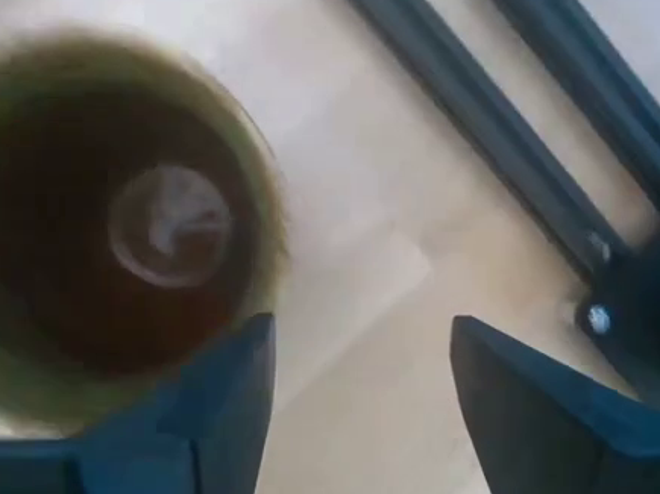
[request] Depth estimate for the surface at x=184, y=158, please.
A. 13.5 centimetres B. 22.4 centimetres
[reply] B
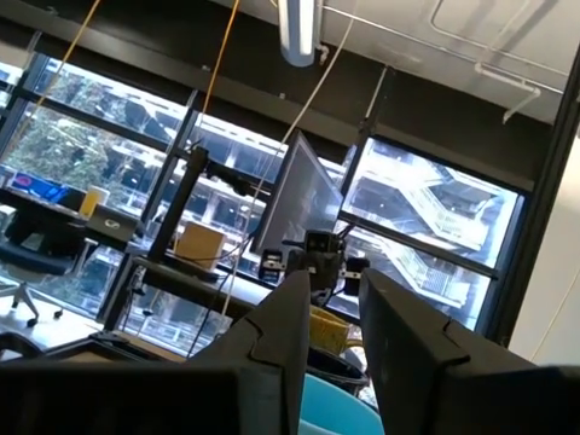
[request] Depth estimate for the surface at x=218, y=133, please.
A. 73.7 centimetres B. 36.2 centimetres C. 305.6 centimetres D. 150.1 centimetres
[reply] C
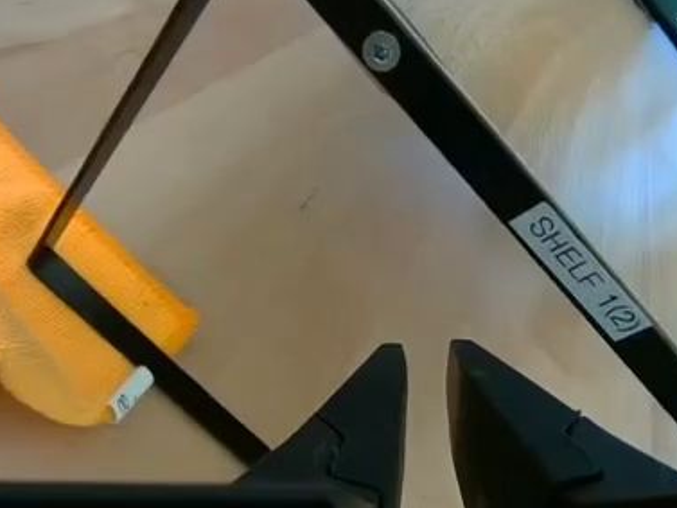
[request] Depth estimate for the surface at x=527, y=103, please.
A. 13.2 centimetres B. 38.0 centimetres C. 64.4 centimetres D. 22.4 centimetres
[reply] A
